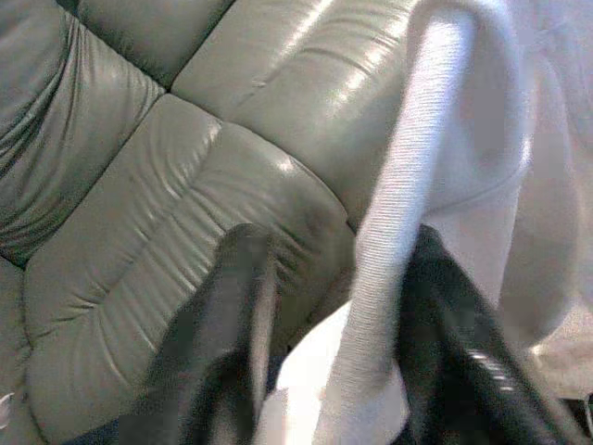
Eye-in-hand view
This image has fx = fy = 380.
(1) Check whether the distance from the camera to the surface at (323, 237) is below 9 inches. Yes or no?
Solution: no
(2) I'm trying to figure out if the surface at (71, 149) or the surface at (506, 202) is closer to the camera. Which?
Solution: the surface at (506, 202)
(3) Could you estimate how far the surface at (308, 70) is from the camera, in inches?
Solution: 23.4 inches
(4) Does the gap between the lens and the surface at (261, 171) exceed 50 inches? Yes or no?
Solution: no
(5) distance the surface at (156, 192) and the surface at (71, 149)
Give it in inches.
Solution: 9.6 inches
(6) Say how far the surface at (261, 171) is from the surface at (323, 237). Give it in inches.
Solution: 5.5 inches
